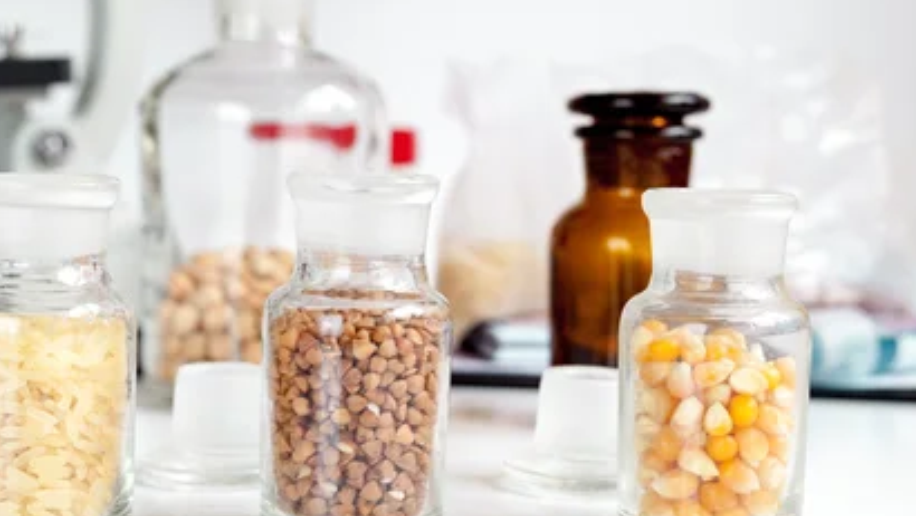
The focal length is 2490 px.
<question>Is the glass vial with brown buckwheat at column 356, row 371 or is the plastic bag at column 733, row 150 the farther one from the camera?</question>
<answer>The plastic bag.</answer>
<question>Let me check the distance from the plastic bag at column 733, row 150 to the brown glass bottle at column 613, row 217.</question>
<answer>15.8 centimeters.</answer>
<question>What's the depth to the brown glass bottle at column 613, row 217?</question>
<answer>66.8 centimeters.</answer>
